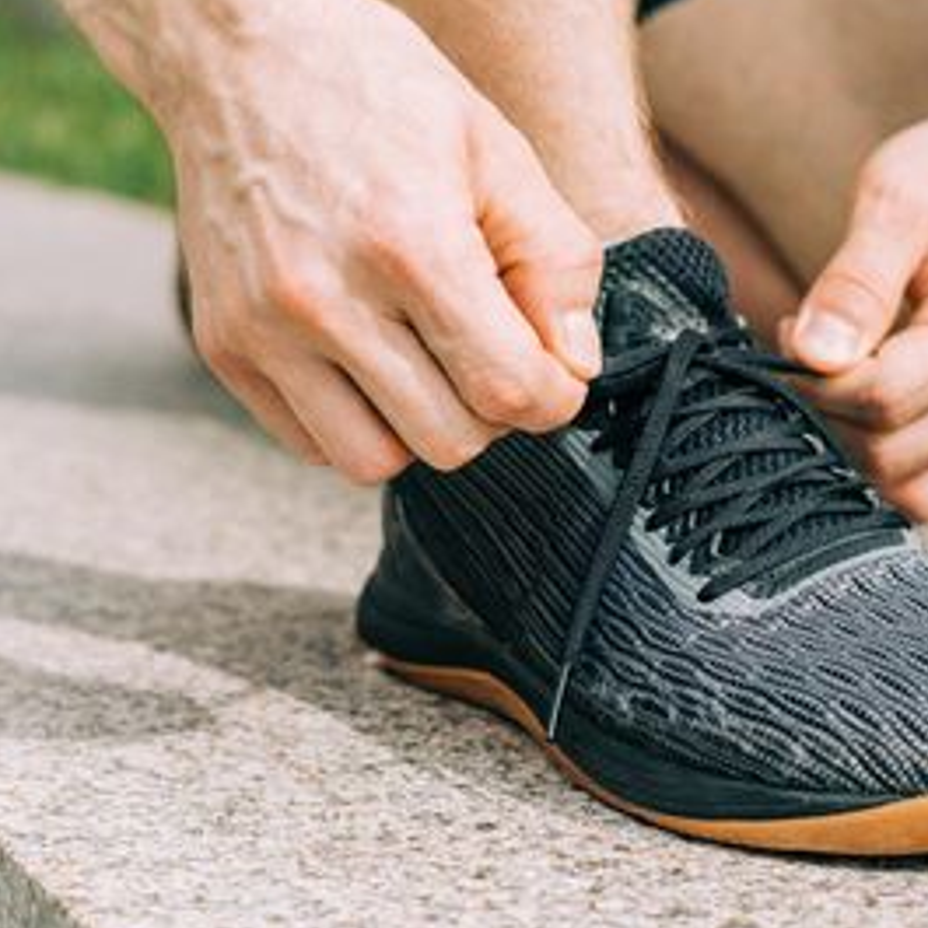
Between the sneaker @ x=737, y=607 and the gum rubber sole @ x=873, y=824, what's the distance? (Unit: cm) ~9.3 centimetres
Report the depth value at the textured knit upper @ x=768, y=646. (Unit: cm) ~106.8 centimetres
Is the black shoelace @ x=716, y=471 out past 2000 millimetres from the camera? no
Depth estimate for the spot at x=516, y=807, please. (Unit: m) ~1.088 metres
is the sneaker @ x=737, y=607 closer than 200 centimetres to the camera yes
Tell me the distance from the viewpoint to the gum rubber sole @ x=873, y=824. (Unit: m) ~1.024 metres
